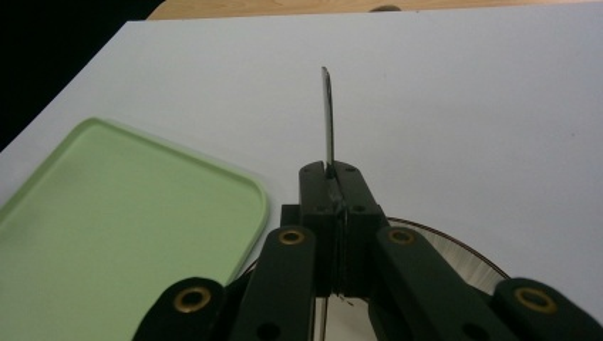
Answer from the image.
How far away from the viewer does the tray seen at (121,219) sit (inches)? around 12.4 inches
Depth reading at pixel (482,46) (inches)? around 10.1 inches
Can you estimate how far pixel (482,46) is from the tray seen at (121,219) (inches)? around 14.7 inches
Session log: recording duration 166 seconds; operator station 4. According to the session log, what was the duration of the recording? 166 seconds
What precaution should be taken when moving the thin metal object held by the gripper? Maintain a firm, steady grip.
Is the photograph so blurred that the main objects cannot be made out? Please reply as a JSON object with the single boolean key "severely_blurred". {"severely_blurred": false}
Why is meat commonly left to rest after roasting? Resting allows the juices to redistribute, so that less liquid is lost when the meat is carved.
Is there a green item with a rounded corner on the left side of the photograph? Yes, a green item with a rounded corner is on the left side.
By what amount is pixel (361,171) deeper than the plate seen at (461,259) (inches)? around 3.5 inches
